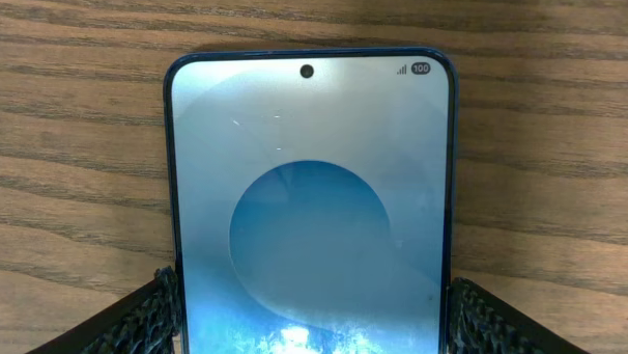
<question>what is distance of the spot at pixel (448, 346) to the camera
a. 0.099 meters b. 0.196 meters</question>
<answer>a.</answer>
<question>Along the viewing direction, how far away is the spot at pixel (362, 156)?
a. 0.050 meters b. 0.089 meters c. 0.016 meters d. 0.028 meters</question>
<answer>b.</answer>
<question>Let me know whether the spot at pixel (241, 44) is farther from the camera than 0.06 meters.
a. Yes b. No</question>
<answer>a.</answer>
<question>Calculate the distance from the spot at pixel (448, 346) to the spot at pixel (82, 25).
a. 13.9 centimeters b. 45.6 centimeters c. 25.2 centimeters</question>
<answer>a.</answer>
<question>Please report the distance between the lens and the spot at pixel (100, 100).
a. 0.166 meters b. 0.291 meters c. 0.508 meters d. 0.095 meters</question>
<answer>d.</answer>
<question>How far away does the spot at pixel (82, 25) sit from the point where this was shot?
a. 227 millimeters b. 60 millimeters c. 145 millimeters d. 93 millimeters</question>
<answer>d.</answer>
